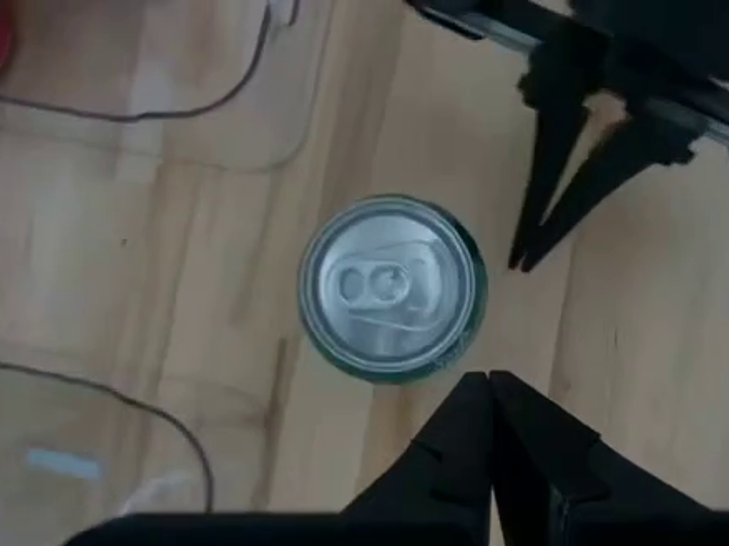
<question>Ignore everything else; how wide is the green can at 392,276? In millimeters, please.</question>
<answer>approximately 58 mm</answer>
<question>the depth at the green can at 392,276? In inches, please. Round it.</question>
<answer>approximately 7 in</answer>
